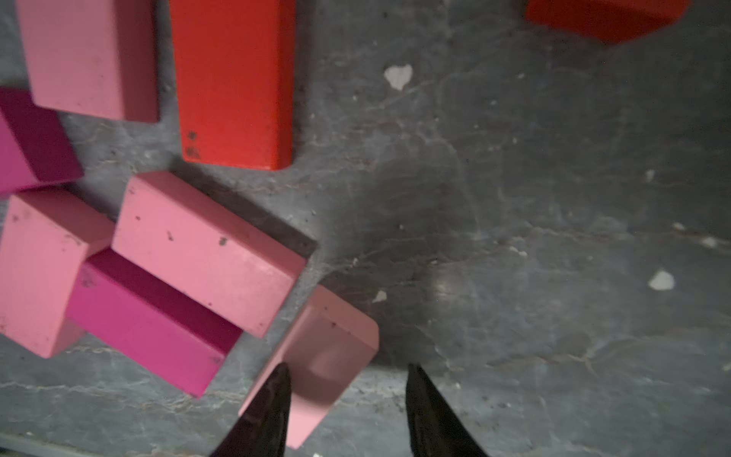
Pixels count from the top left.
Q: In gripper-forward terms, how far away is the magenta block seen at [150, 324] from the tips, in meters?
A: approximately 0.011 meters
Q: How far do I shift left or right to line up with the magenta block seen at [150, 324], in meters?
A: 0.080 meters to the left
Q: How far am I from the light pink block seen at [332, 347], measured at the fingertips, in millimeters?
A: approximately 12 millimeters
